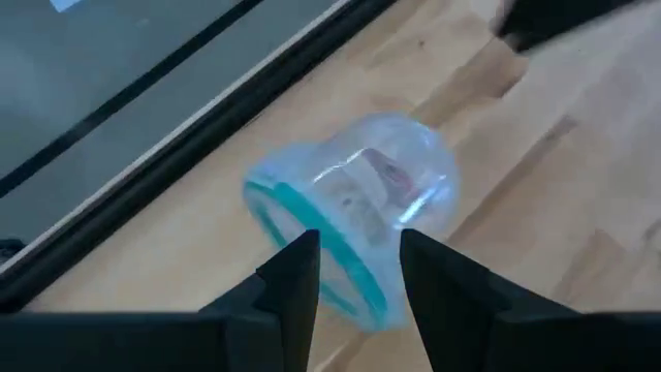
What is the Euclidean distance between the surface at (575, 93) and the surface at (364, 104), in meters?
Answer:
0.172 meters.
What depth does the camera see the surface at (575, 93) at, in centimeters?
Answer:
26.9 centimeters.
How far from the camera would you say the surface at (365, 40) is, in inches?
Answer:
12.5 inches.
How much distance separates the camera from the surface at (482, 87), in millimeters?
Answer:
282 millimeters.
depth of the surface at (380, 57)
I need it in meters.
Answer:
0.309 meters.
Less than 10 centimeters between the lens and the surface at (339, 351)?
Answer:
No.
